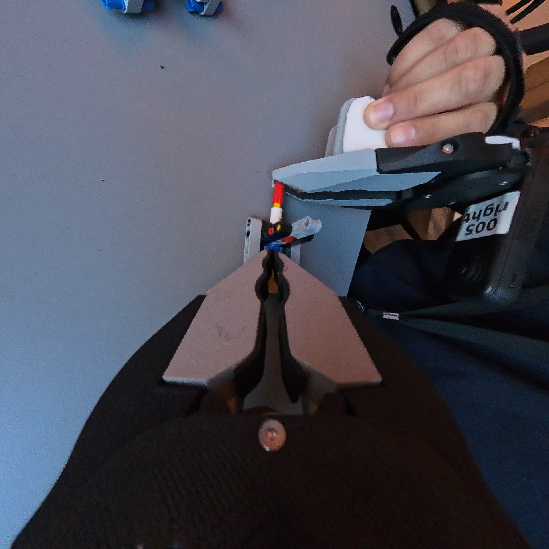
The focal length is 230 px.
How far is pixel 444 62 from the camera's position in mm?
132

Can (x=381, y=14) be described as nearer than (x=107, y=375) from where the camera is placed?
No

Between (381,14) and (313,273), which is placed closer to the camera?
(313,273)

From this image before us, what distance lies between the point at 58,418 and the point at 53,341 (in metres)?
0.032

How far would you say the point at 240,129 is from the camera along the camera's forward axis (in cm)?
15.2

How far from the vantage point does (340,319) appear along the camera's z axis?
0.276ft

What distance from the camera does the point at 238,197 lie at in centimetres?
15.0

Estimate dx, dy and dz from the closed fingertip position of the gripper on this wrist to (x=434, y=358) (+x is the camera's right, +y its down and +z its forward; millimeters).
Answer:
(159, 99, 76)

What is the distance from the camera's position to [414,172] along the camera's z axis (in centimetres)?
13.8

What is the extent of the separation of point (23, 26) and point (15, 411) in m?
0.149

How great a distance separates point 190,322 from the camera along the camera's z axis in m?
0.083

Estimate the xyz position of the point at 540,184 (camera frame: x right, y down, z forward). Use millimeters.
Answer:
(176, -60, 153)

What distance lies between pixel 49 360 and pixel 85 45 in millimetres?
137

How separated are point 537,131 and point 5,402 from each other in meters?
0.353

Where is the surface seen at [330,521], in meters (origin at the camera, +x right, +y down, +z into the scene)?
(0.010, 0.042, 0.039)

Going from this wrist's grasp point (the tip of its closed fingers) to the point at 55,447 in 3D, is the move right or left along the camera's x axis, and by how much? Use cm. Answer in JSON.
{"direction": "left", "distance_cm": 8.9}

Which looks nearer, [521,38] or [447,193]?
[447,193]

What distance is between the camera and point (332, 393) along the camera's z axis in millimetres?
61

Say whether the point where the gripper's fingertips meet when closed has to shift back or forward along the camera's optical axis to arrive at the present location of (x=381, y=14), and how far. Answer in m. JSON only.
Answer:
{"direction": "forward", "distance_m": 0.127}

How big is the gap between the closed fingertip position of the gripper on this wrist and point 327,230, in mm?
78

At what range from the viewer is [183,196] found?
12.8 cm

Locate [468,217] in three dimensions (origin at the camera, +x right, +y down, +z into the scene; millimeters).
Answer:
(157, -46, 186)

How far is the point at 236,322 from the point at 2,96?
122 millimetres

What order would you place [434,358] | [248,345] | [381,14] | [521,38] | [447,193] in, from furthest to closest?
[521,38] > [381,14] > [434,358] > [447,193] > [248,345]

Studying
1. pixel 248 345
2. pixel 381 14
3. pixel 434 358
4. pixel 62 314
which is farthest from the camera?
pixel 381 14

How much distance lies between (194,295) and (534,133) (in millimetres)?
262

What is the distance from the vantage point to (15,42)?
0.089m
